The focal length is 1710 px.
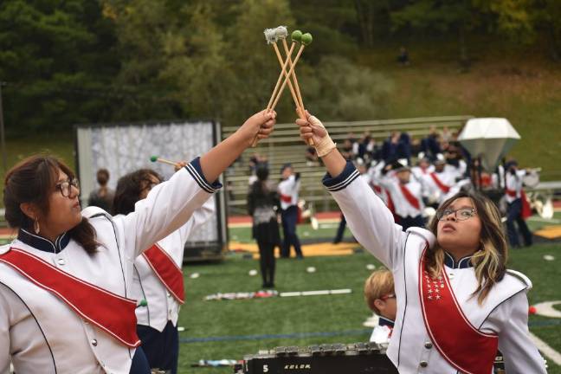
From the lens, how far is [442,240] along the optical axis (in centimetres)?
650

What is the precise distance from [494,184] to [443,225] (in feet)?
76.3

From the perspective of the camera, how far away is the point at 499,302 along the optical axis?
20.2 feet

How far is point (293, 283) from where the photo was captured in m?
23.6

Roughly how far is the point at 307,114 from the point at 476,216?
1.12m

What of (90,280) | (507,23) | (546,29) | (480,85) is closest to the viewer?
(90,280)

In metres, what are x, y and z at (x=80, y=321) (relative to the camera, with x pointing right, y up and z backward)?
(-0.65, -0.44, -5.60)

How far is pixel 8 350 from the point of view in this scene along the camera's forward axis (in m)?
5.47

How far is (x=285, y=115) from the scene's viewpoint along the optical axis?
74.6 metres

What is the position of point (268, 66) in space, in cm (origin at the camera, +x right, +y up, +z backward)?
(-51, 530, -7494)

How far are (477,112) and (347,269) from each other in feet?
151

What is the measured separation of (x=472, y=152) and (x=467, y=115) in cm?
5318

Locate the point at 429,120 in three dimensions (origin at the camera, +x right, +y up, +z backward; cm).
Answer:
(647, 287, -7404)

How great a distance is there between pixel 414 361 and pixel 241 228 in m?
40.9

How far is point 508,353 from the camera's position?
6280 mm

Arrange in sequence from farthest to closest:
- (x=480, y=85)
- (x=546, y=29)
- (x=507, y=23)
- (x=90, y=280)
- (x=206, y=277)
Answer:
(x=480, y=85) > (x=507, y=23) > (x=546, y=29) > (x=206, y=277) > (x=90, y=280)

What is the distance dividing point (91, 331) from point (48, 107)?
7269cm

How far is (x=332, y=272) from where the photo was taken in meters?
25.2

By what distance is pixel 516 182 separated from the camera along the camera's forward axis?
101 feet

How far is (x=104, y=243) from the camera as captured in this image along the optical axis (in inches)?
232

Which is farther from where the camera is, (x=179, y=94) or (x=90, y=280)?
(x=179, y=94)

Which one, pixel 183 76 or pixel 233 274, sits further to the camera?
pixel 183 76

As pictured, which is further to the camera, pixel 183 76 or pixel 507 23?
pixel 183 76
